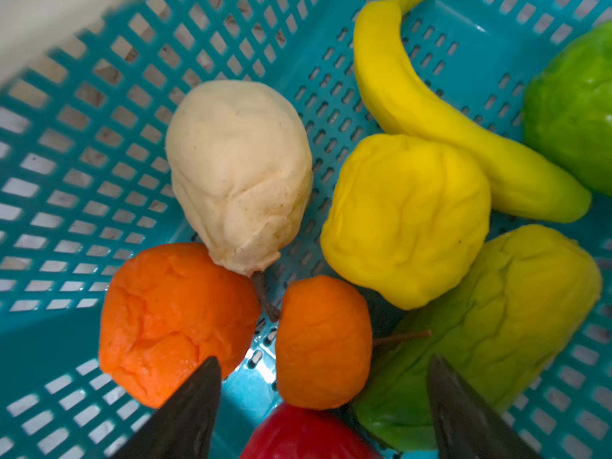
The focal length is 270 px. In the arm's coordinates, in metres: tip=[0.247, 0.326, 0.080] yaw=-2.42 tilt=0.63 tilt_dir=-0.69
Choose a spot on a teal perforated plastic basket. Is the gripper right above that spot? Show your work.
Teal perforated plastic basket: pixel (70, 194)
Where the gripper would land: (324, 358)
Gap right in the picture ≈ -0.108 m
Gap up in the picture ≈ 0.062 m
Picture right, in the arm's axes = (cos(yaw), sin(yaw)) = (cos(-2.42), sin(-2.42)) = (-0.751, -0.661)
Picture up, in the arm's axes = (-sin(yaw), cos(yaw)) = (0.661, -0.751)
Move = gap right * picture right + gap up * picture up = -0.108 * (-0.751, -0.661) + 0.062 * (0.661, -0.751) = (0.122, 0.025) m
Target = tip + move = (0.247, 0.326) + (0.122, 0.025) = (0.369, 0.351) m
Length of the move = sqrt(0.122^2 + 0.025^2) = 0.125 m
Lined up (within 0.02 m)? 0.125 >= 0.02, so no
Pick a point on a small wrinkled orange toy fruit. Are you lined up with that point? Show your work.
Small wrinkled orange toy fruit: pixel (321, 311)
Where the gripper would land: (324, 358)
Gap right in the picture ≈ -0.002 m
Gap up in the picture ≈ 0.016 m
Picture right, in the arm's axes = (cos(yaw), sin(yaw)) = (cos(-2.42), sin(-2.42)) = (-0.751, -0.661)
Picture up, in the arm's axes = (-sin(yaw), cos(yaw)) = (0.661, -0.751)
Move = gap right * picture right + gap up * picture up = -0.002 * (-0.751, -0.661) + 0.016 * (0.661, -0.751) = (0.012, -0.011) m
Target = tip + move = (0.247, 0.326) + (0.012, -0.011) = (0.259, 0.315) m
Length of the move = sqrt(0.012^2 + (-0.011)^2) = 0.016 m
Lined up (within 0.02 m)? 0.016 < 0.02, so yes
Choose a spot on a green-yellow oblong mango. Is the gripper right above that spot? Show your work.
Green-yellow oblong mango: pixel (496, 323)
Where the gripper would land: (324, 358)
Gap right in the picture ≈ 0.066 m
Gap up in the picture ≈ 0.013 m
Picture right, in the arm's axes = (cos(yaw), sin(yaw)) = (cos(-2.42), sin(-2.42)) = (-0.751, -0.661)
Picture up, in the arm's axes = (-sin(yaw), cos(yaw)) = (0.661, -0.751)
Move = gap right * picture right + gap up * picture up = 0.066 * (-0.751, -0.661) + 0.013 * (0.661, -0.751) = (-0.041, -0.053) m
Target = tip + move = (0.247, 0.326) + (-0.041, -0.053) = (0.206, 0.273) m
Length of the move = sqrt((-0.041)^2 + (-0.053)^2) = 0.067 m
Lined up (within 0.02 m)? 0.067 >= 0.02, so no
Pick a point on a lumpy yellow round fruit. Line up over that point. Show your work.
Lumpy yellow round fruit: pixel (403, 218)
Where the gripper would land: (324, 358)
Gap right in the picture ≈ 0.030 m
Gap up in the picture ≈ 0.049 m
Picture right, in the arm's axes = (cos(yaw), sin(yaw)) = (cos(-2.42), sin(-2.42)) = (-0.751, -0.661)
Picture up, in the arm's axes = (-sin(yaw), cos(yaw)) = (0.661, -0.751)
Move = gap right * picture right + gap up * picture up = 0.030 * (-0.751, -0.661) + 0.049 * (0.661, -0.751) = (0.010, -0.057) m
Target = tip + move = (0.247, 0.326) + (0.010, -0.057) = (0.257, 0.269) m
Length of the move = sqrt(0.010^2 + (-0.057)^2) = 0.058 m
Lined up to begin with (within 0.02 m)? 0.058 >= 0.02, so no
